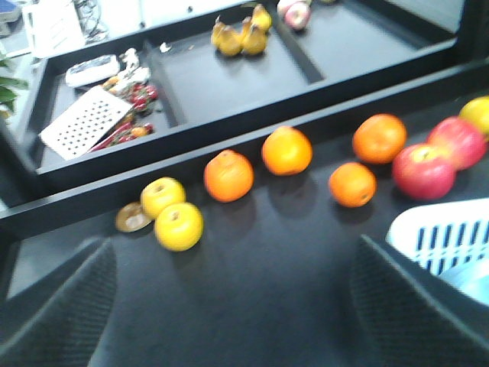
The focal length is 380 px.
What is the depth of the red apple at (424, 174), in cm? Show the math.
True size ≈ 9.8 cm
Edges: (408, 147), (438, 198)
Size in pixels = sqrt((438 - 408)^2 + (198 - 147)^2) = 59 px
Distance = focal length * true size / size in pixels = 380 * 9.8 / 59 = 63.1 cm
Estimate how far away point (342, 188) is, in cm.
65.5
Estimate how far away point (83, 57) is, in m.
1.364
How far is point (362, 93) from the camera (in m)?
0.923
